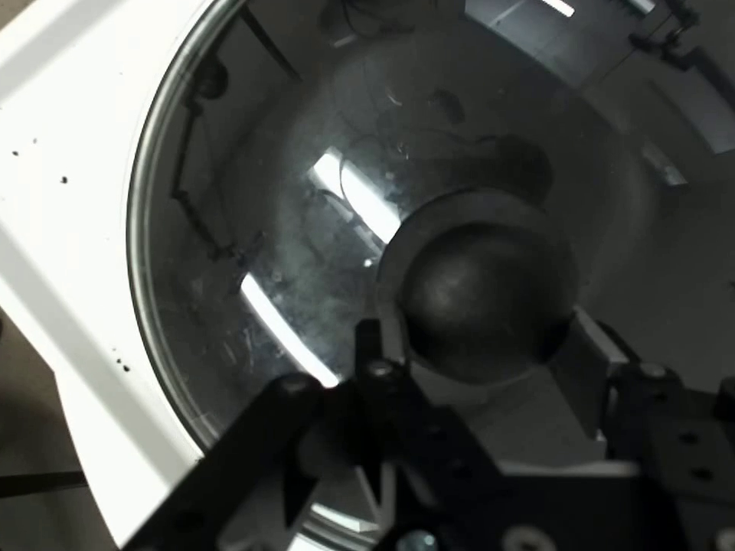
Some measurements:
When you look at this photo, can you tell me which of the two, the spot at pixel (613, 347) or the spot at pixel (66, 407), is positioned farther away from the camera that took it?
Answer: the spot at pixel (66, 407)
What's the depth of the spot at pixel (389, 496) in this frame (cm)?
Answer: 10.9 centimeters
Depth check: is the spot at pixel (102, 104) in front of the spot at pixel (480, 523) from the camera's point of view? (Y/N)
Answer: N
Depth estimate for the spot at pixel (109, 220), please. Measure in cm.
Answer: 33.5 centimeters
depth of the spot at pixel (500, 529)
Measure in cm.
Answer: 7.5 centimeters
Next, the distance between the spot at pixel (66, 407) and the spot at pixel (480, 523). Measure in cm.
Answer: 37.1 centimeters
